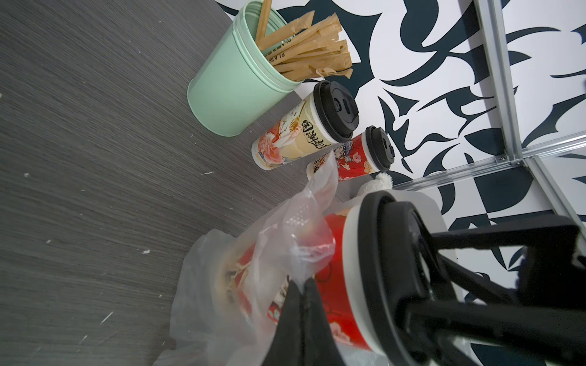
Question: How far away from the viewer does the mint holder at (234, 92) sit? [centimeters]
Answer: 25.8 cm

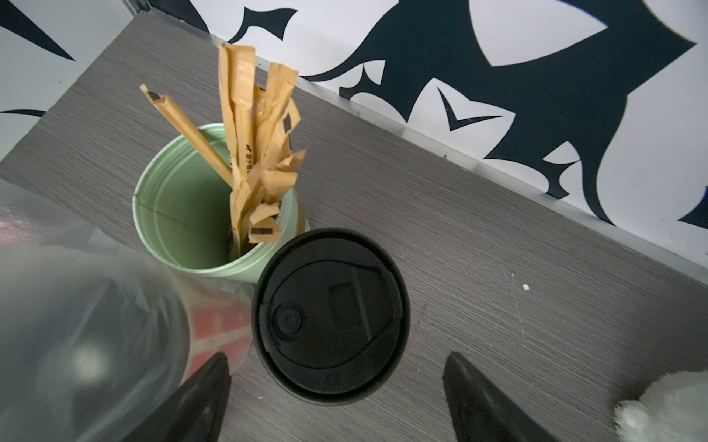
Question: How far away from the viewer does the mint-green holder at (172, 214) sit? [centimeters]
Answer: 20.0 cm

